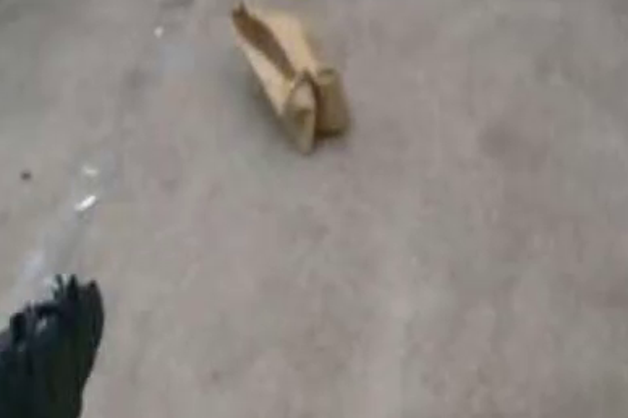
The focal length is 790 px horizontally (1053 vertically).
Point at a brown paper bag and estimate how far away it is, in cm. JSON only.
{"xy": [303, 88], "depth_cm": 81.2}
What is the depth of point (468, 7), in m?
1.007
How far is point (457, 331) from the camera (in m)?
0.677
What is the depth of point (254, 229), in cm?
77.4
